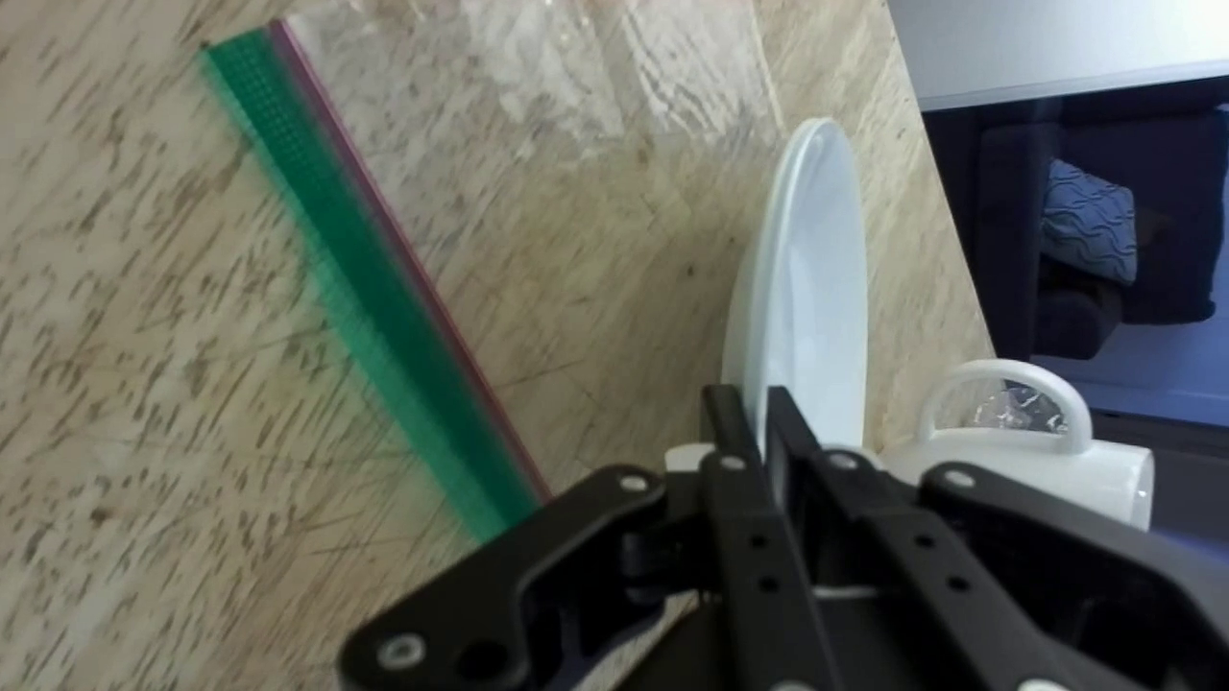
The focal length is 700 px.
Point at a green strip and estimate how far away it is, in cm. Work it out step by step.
Position in the image: (375, 269)
Endpoints: (325, 306), (396, 265)
Size in pixels = √((396 - 325)² + (306 - 265)²) = 82 px
Physical size ≈ 1.8 cm
Distance = focal length · physical size / size in pixels = 700 · 1.8 / 82 = 15.4 cm
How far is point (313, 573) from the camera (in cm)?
15.1
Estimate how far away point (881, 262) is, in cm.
35.0
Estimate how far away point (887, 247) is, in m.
0.35
